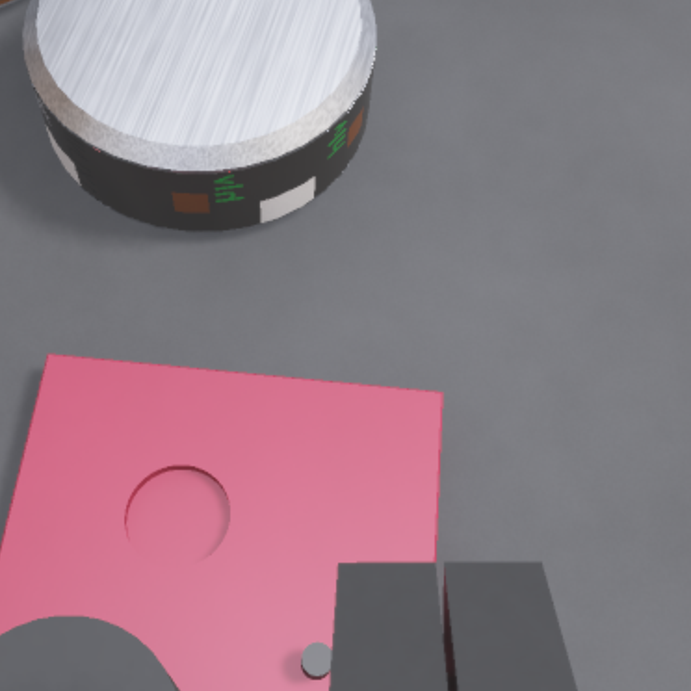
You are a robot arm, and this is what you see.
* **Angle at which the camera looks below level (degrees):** 65
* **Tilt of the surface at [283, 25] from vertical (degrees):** 90
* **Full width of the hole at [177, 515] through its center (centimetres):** 2
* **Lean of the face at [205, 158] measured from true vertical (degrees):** 45
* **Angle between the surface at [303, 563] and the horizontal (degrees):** 0
